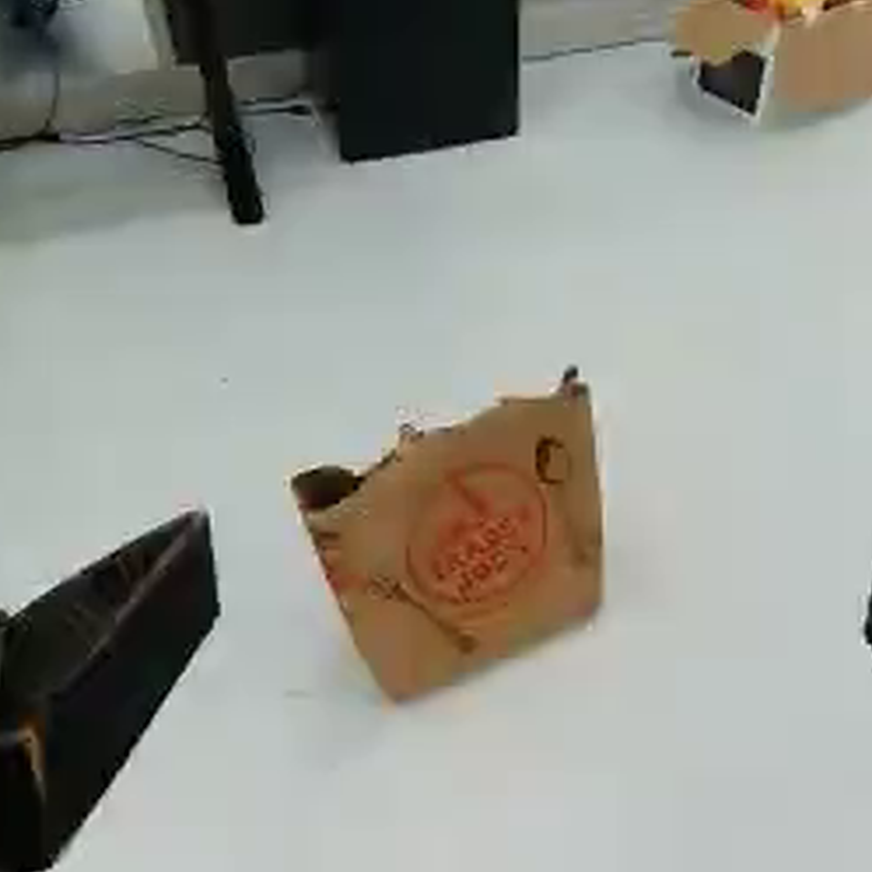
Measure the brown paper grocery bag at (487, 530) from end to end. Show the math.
Physical size ≈ 31.4 cm
Opposite edges: (334, 594), (596, 486)
Apparent size = √((596 − 334)² + (594 − 486)²) = 283 px
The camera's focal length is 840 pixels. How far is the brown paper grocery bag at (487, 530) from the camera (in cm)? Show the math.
Distance = focal length × physical size / apparent size = 840 × 31.4 / 283 = 93.2 cm
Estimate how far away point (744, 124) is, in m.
2.110
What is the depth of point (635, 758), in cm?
92.6
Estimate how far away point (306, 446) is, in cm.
127.2
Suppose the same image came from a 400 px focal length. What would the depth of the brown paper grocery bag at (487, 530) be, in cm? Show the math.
Distance = focal length × physical size / apparent size = 400 × 31.4 / 283 = 44.4 cm
